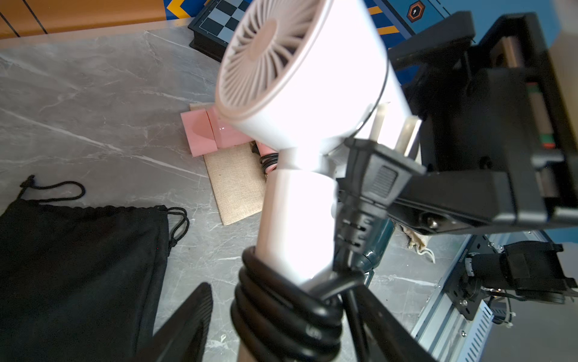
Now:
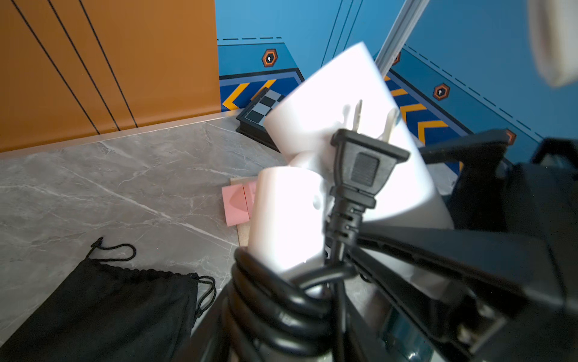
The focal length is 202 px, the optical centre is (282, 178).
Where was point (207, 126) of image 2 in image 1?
[150, 37]
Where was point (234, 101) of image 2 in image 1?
[182, 5]
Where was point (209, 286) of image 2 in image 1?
[180, 217]
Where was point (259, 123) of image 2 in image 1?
[219, 36]
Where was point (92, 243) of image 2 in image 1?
[21, 182]
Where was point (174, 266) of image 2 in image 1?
[136, 201]
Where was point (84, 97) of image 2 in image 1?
out of view
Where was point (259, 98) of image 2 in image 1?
[214, 2]
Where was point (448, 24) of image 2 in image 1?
out of view
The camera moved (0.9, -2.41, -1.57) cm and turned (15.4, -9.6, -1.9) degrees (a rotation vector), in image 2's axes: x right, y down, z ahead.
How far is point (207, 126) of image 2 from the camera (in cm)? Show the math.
In image 1: (150, 37)
Lens distortion: small, but non-square pixels can throw off triangulation
Depth ~ 49.6 cm
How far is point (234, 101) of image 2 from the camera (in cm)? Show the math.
In image 1: (182, 5)
Lens distortion: small, but non-square pixels can throw off triangulation
Depth ~ 56.4 cm
